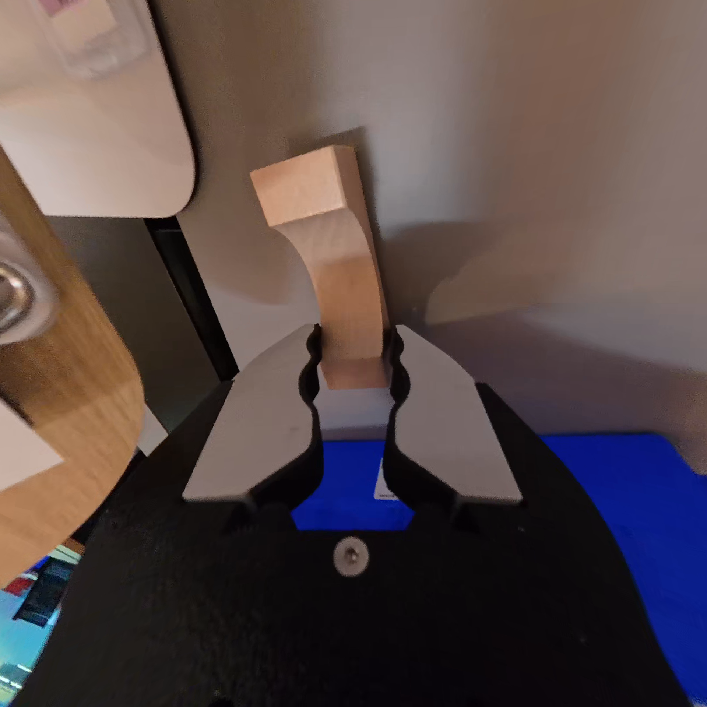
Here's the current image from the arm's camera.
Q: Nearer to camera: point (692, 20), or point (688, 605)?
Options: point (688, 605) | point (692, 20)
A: point (692, 20)
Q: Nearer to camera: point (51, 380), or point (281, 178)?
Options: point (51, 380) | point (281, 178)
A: point (51, 380)
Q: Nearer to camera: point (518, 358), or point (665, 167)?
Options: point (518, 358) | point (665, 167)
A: point (665, 167)
